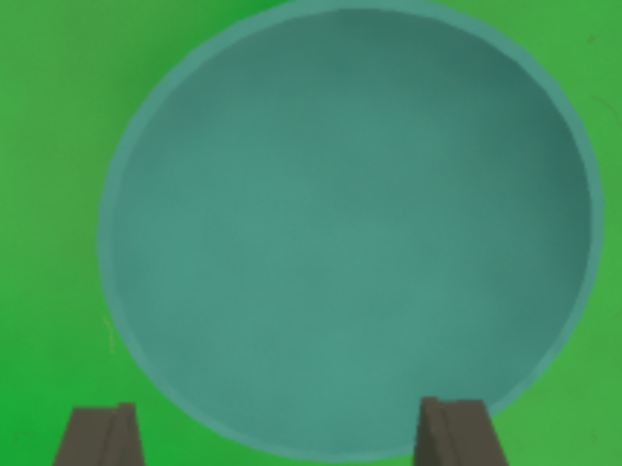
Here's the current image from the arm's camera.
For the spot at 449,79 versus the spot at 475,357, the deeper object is the spot at 475,357.
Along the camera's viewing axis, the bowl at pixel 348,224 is 157 millimetres out.
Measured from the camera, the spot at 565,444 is 195 millimetres away.
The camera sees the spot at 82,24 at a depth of 139 millimetres.
